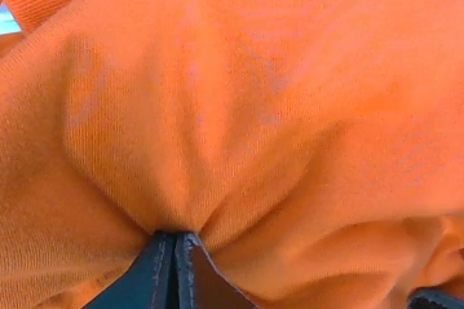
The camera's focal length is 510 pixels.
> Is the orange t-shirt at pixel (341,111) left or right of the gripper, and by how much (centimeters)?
right 4.1
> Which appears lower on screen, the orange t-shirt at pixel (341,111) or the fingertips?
the fingertips
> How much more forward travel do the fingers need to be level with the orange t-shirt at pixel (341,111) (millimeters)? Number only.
10
